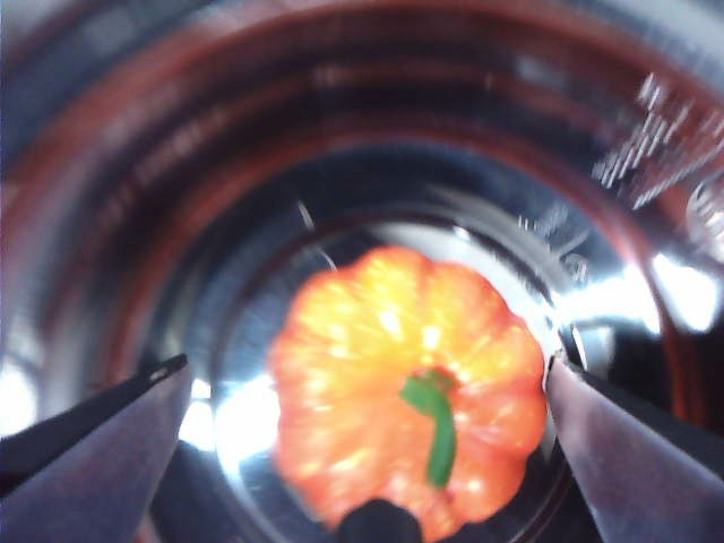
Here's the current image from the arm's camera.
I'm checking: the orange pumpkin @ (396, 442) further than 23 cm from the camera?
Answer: no
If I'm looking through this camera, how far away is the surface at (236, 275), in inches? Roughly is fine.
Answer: 7 in or so.
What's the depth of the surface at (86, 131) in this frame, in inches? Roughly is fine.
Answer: It's roughly 5 in from the lens.
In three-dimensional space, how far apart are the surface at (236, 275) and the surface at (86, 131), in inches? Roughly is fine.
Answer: 3 in or so.
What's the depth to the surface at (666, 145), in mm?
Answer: Its depth is about 138 mm.
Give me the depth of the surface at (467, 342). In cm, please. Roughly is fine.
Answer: Approximately 12 cm.
